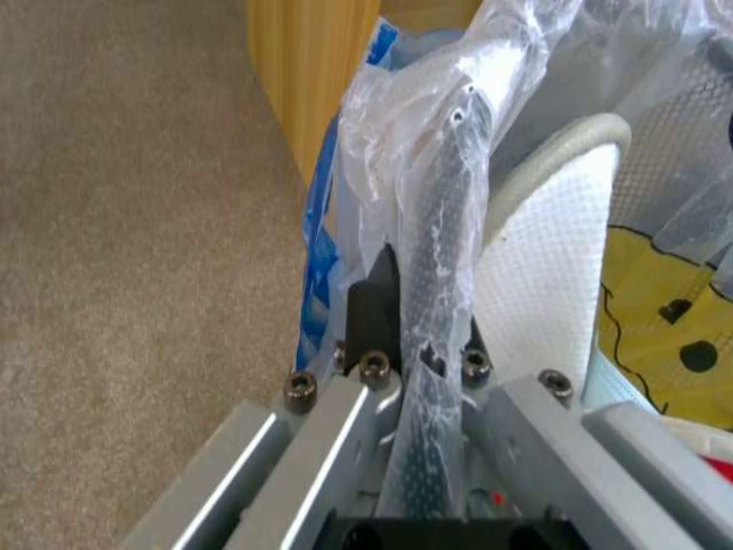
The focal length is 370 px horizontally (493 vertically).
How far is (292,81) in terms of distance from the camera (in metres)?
0.556

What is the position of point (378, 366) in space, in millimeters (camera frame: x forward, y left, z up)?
(102, -4, -18)

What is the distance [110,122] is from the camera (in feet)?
1.844

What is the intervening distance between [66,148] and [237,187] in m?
0.239

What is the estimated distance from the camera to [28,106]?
1.786 ft

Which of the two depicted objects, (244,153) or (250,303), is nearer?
(250,303)

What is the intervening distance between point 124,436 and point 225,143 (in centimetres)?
35.2

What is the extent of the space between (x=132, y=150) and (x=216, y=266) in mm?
205

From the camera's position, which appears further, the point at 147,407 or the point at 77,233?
the point at 77,233

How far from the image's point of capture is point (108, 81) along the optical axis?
1.961 ft

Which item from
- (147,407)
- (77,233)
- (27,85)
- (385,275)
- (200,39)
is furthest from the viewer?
(200,39)

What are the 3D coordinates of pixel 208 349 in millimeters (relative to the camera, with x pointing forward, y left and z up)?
(442, 186, -65)

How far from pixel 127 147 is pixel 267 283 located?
0.272 m

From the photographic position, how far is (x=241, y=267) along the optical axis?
1.640ft

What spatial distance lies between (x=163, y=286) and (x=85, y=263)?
0.097 metres

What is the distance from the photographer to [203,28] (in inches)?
27.91

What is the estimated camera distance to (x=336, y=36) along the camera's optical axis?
415 mm

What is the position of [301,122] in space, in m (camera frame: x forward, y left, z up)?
(0.559, 0.094, 0.174)

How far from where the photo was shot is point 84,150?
530 millimetres

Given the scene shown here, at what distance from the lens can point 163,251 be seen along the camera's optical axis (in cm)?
48.6

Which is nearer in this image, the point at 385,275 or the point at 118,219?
the point at 385,275

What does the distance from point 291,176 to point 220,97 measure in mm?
178

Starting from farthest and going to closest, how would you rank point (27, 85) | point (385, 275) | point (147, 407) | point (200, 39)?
point (200, 39) > point (27, 85) > point (147, 407) > point (385, 275)
